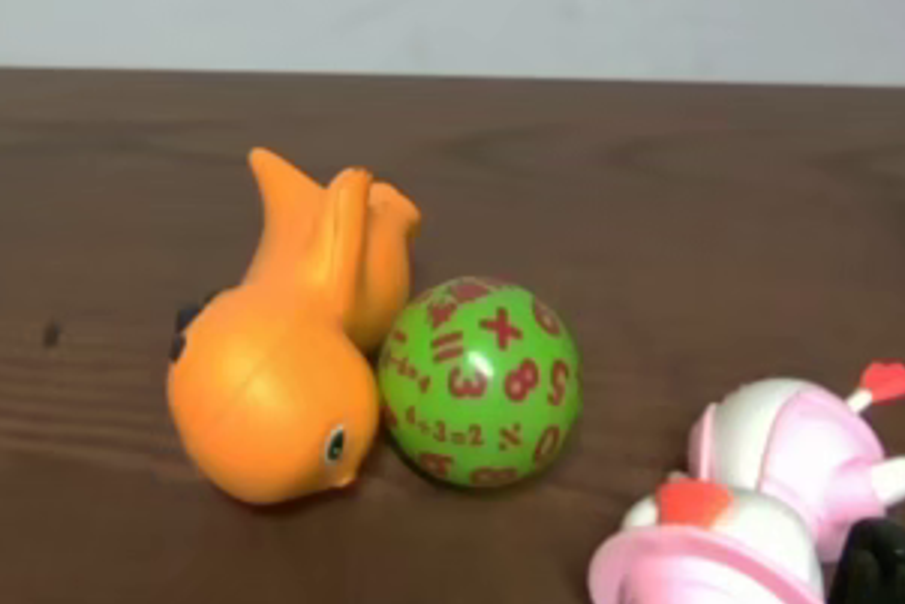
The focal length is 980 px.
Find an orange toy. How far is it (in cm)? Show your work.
Position in the image: (272, 380)
Opposite edges: (202, 311), (369, 350)
Span in pixels = √((369 - 202)² + (350 - 311)²) = 171 px
True span ≈ 5.6 cm
Distance from the camera = focal length × true span / span in pixels = 980 × 5.6 / 171 = 32.1 cm
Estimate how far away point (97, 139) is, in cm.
57.2
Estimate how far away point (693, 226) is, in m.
0.465
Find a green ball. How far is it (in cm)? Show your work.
Position in the image: (479, 386)
Opposite edges: (479, 277), (479, 485)
Span in pixels = 485 - 277 = 208 px
True span ≈ 6.5 cm
Distance from the camera = focal length × true span / span in pixels = 980 × 6.5 / 208 = 30.6 cm
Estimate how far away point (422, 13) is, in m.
0.614
